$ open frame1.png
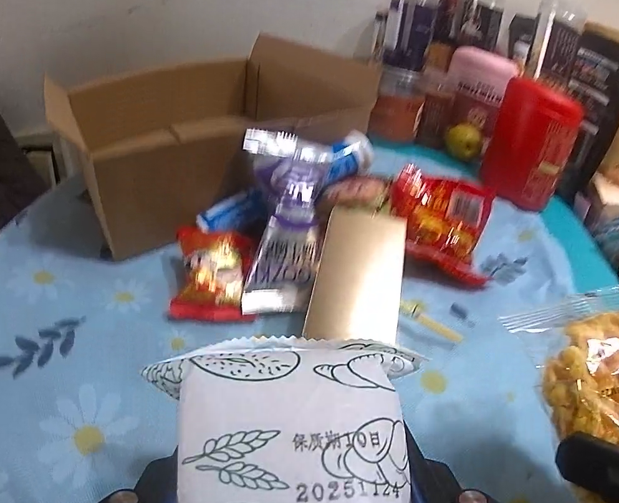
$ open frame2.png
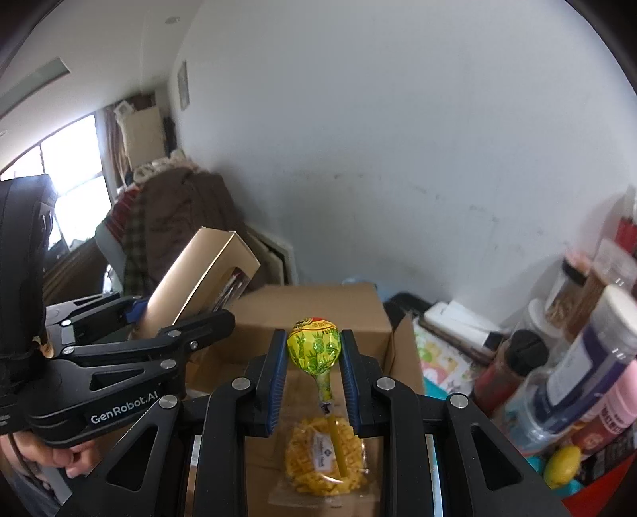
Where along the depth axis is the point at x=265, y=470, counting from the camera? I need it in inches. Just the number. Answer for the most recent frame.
7.6
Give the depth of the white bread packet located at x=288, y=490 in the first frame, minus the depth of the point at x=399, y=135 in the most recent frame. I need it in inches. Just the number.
-11.1
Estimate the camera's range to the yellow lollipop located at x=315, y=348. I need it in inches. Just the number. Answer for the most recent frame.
4.1
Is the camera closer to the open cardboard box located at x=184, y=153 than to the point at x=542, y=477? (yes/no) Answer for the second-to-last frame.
No.
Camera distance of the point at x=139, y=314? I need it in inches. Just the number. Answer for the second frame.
5.4
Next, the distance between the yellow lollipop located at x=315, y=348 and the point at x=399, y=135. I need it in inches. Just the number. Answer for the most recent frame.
15.0
